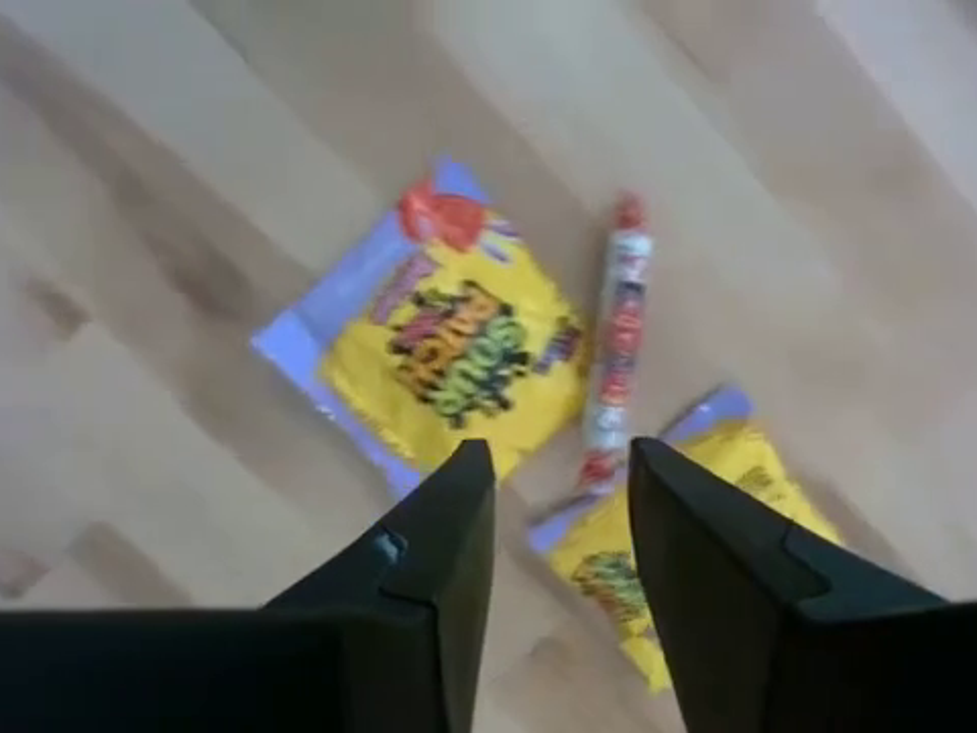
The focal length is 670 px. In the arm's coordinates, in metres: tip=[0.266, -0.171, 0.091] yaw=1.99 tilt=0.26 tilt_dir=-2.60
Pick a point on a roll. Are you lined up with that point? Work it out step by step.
Roll: pixel (617, 334)
Where the gripper would land: (560, 396)
Offset right in the picture ~ 0.017 m
Offset up in the picture ~ 0.019 m
Picture right, in the arm's axes = (cos(yaw), sin(yaw)) = (cos(1.99), sin(1.99)) = (-0.407, 0.913)
Picture up, in the arm's axes = (-sin(yaw), cos(yaw)) = (-0.913, -0.407)
Move = offset right * picture right + offset up * picture up = 0.017 * (-0.407, 0.913) + 0.019 * (-0.913, -0.407) = (-0.024, 0.008) m
Target = tip + move = (0.266, -0.171) + (-0.024, 0.008) = (0.242, -0.163) m
Length of the move = sqrt((-0.024)**2 + 0.008**2) = 0.025 m
Lined up (within 0.02 m)? 0.025 >= 0.02, so no
